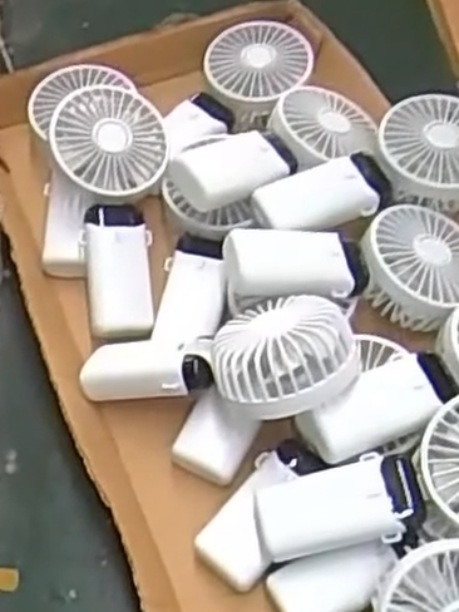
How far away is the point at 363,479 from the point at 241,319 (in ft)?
0.407

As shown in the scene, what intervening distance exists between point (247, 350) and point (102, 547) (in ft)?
0.545

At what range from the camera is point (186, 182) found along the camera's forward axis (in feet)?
2.043

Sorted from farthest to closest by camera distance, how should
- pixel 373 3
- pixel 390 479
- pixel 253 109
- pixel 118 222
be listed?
pixel 373 3
pixel 253 109
pixel 118 222
pixel 390 479

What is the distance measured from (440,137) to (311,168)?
0.310ft

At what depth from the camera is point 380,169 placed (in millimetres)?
661

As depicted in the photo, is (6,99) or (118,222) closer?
(118,222)

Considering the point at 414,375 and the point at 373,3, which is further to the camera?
the point at 373,3

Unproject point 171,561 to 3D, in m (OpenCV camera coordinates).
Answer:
(-0.037, 0.162, 0.575)

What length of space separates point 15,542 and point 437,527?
0.267 m

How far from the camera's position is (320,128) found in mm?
689

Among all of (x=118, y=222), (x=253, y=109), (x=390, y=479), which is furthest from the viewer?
(x=253, y=109)

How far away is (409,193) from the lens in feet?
2.153

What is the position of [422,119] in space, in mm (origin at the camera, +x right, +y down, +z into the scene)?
(137, -133, 661)

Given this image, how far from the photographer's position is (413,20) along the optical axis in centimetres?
110.6

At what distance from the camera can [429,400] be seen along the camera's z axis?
555 millimetres

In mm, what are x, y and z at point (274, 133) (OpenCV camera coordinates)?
(34, -130, 696)

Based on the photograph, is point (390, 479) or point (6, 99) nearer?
point (390, 479)

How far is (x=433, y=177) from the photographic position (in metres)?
0.655

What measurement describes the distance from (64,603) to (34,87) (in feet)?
1.324

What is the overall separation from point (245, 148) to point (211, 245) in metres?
0.073

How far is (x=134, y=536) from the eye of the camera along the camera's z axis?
1.744 ft

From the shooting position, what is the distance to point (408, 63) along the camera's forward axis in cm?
116.0
